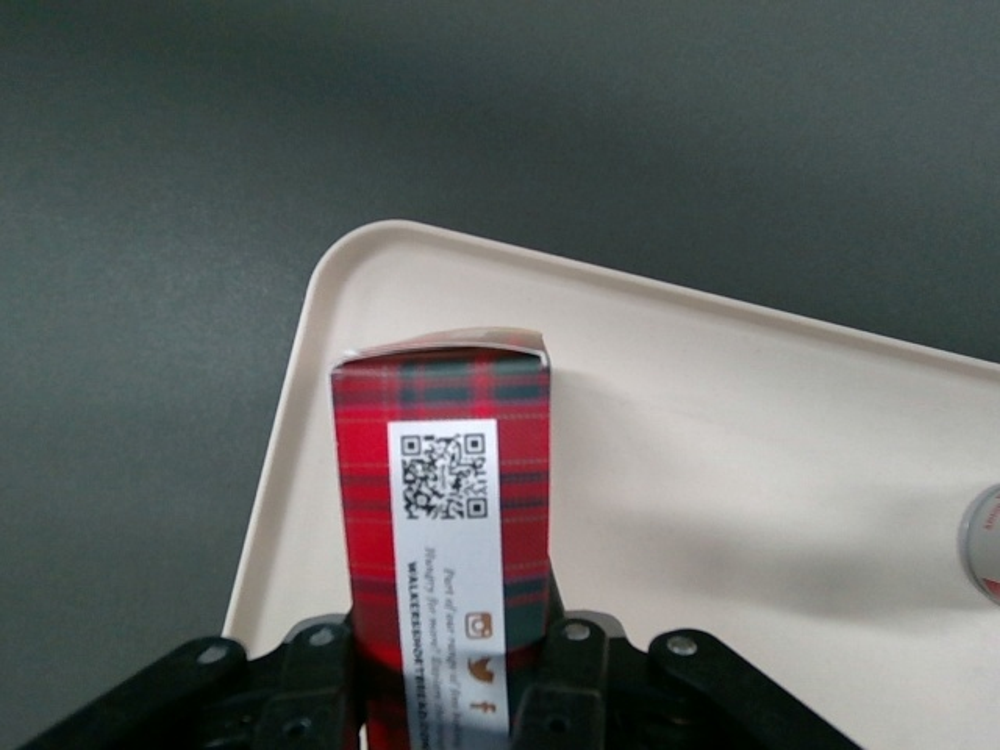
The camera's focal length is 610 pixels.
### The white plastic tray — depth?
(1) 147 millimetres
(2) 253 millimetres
(2)

